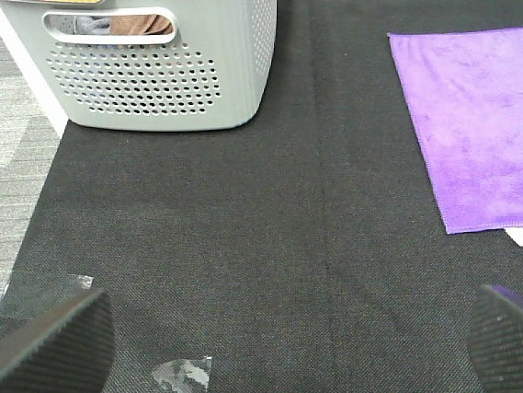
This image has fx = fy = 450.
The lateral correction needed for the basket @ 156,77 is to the left.
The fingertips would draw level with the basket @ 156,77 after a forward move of 334 millimeters.
